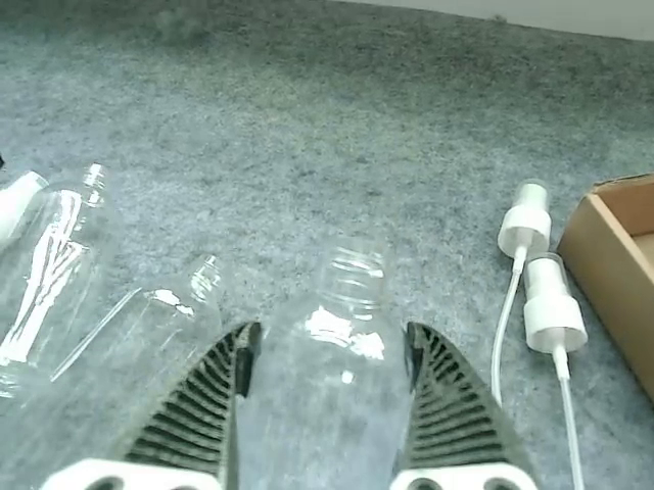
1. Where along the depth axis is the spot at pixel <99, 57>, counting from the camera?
~344 mm
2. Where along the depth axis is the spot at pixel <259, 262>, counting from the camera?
~230 mm
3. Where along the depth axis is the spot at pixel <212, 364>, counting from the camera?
~103 mm
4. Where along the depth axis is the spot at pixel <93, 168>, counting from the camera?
~271 mm
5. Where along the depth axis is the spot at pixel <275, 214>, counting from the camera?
~249 mm
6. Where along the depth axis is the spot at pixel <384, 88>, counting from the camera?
~319 mm
